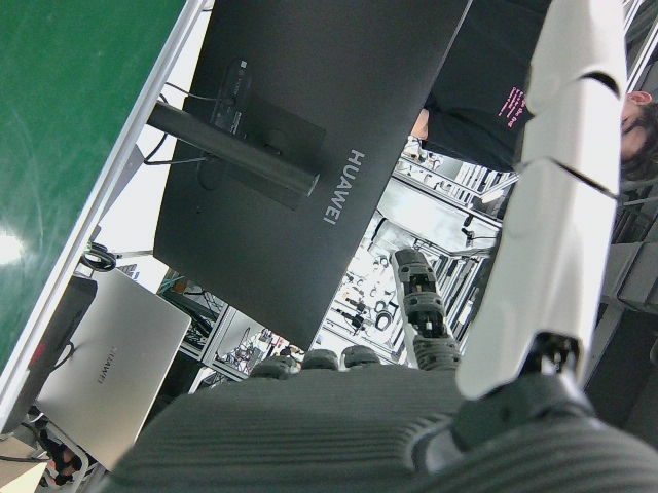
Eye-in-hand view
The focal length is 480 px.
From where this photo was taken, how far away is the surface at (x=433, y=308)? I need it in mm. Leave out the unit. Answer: 200
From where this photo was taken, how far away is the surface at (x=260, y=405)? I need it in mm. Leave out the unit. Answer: 87
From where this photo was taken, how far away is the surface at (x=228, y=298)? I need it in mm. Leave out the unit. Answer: 760
